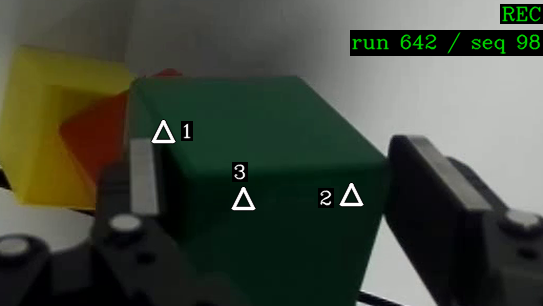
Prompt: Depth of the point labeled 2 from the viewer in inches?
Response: approximately 7 inches

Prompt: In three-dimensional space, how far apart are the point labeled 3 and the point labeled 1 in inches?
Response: approximately 1 inch

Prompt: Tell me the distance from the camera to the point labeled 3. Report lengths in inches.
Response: approximately 6 inches

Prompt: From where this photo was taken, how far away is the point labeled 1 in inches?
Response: approximately 7 inches

